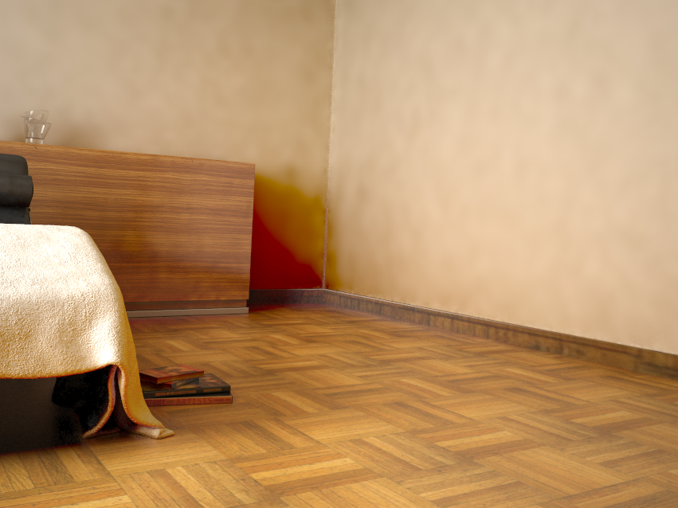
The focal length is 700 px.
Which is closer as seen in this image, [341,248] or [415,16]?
[415,16]

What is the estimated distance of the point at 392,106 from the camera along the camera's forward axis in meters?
4.37

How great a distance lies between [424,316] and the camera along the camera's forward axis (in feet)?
13.4

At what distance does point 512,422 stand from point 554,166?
1.59 meters

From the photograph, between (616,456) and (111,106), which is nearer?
(616,456)

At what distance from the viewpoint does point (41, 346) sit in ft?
5.33

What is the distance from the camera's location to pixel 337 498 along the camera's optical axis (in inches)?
57.9

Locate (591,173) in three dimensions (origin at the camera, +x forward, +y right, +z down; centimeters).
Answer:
(312, 113, -36)

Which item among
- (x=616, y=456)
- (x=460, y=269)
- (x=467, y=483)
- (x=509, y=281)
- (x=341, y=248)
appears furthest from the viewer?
(x=341, y=248)

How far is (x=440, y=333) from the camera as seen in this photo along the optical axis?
378cm

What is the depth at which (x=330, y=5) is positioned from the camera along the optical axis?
4.92 m

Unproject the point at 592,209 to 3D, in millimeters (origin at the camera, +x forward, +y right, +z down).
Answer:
(3121, 1125, -197)

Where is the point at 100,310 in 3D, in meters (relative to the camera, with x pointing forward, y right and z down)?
(1.72, -0.57, 0.13)

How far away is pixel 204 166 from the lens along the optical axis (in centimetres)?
403

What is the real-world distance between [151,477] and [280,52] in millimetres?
3689

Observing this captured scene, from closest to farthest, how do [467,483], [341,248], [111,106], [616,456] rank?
[467,483]
[616,456]
[111,106]
[341,248]

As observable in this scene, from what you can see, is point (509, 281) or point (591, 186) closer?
point (591, 186)

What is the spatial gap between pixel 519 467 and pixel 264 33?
3681 mm

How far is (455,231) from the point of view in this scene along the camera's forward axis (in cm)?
388

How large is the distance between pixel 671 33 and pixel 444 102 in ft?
4.56

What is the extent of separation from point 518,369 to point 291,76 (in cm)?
276

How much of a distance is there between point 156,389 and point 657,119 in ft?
7.20

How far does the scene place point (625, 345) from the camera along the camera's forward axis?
9.82 ft
